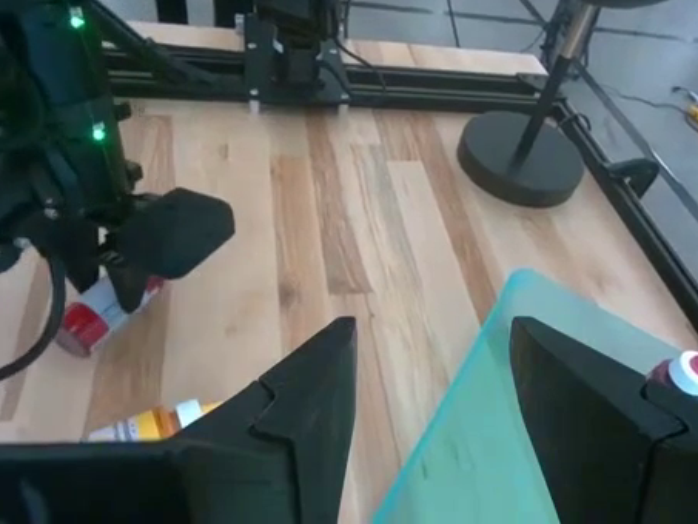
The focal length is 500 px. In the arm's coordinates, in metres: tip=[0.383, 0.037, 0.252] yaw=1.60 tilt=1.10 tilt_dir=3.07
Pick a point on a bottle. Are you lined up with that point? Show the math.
Bottle: at (687, 372)
Where the gripper would land, going straight down: below the image
Offset right in the image ≈ 0.233 m
Offset up in the image ≈ 0.104 m
Image right, in the arm's axes = (cos(yaw), sin(yaw)) = (cos(1.60), sin(1.60)) = (-0.029, 1.000)
Image up, in the arm's axes = (-sin(yaw), cos(yaw)) = (-1.000, -0.029)
Move = offset right × image right + offset up × image up = 0.233 × (-0.029, 1.000) + 0.104 × (-1.000, -0.029) = (-0.111, 0.230) m
Goal = tip + move = (0.383, 0.037) + (-0.111, 0.230) = (0.272, 0.267) m
Distance to move = √((-0.111)² + 0.230²) = 0.255 m
Lined up (within 0.02 m)? 0.255 ≥ 0.02, so no
